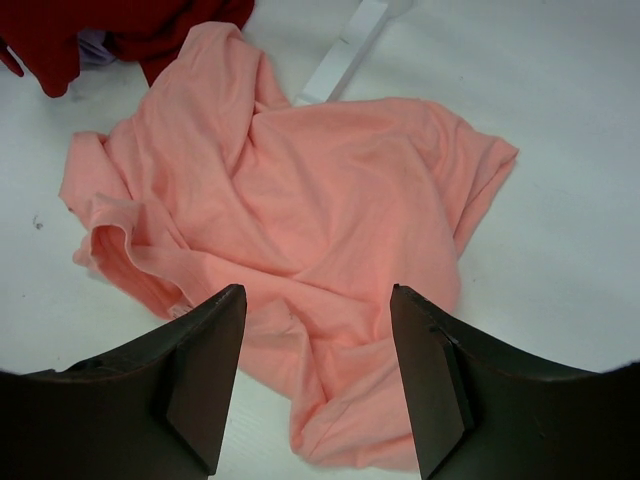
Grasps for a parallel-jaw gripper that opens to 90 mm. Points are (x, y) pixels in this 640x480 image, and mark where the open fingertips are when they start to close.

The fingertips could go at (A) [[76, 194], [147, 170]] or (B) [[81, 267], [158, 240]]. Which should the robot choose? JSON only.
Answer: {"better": "B", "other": "misses"}

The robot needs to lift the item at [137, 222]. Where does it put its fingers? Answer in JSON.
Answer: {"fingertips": [[78, 250], [162, 229]]}

